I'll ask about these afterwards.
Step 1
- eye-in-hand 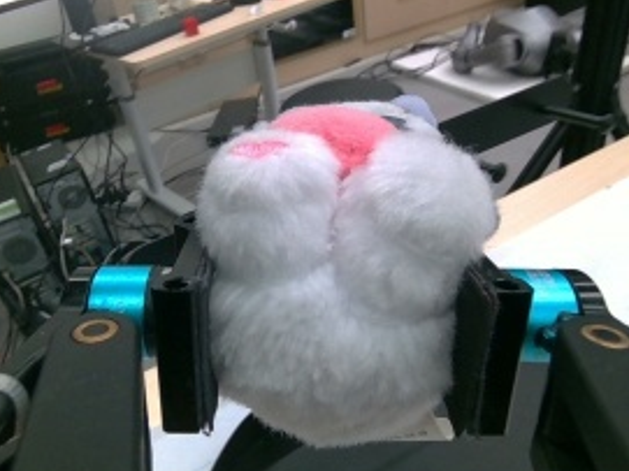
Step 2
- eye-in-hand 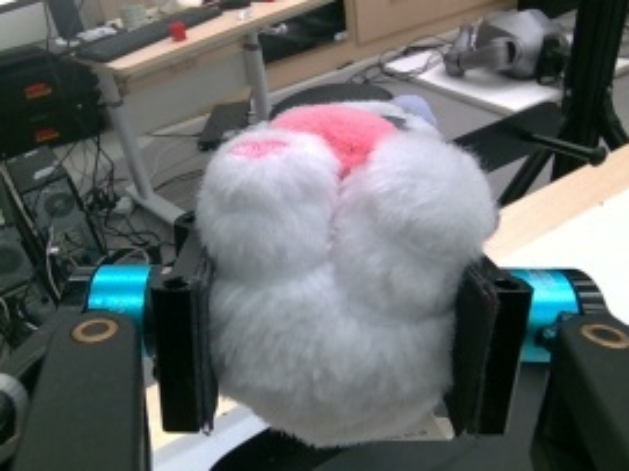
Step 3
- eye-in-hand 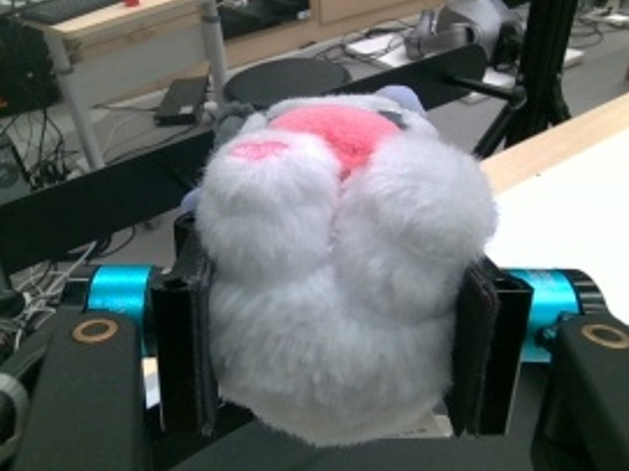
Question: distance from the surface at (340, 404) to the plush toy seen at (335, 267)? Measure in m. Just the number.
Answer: 0.02

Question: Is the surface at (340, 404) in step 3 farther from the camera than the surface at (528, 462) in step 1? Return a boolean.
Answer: False

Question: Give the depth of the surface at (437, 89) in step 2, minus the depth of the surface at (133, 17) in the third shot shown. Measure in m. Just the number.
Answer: 1.18

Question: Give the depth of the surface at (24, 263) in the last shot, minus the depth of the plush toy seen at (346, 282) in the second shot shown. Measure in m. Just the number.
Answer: 0.09

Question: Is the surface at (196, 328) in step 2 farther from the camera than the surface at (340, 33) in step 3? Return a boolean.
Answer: False

